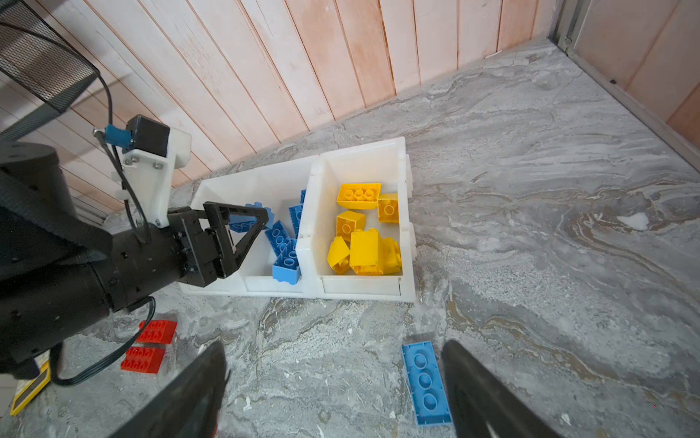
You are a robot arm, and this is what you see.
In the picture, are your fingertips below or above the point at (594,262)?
below

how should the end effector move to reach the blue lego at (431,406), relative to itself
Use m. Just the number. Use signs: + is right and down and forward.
0.095, 0.167, 0.066

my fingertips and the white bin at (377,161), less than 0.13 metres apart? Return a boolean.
false

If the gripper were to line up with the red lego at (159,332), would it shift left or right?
left

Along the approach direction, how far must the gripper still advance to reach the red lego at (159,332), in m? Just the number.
0.211

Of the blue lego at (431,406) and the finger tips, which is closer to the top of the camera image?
the finger tips

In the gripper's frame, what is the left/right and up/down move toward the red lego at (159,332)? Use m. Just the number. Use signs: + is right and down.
-0.275, 0.246

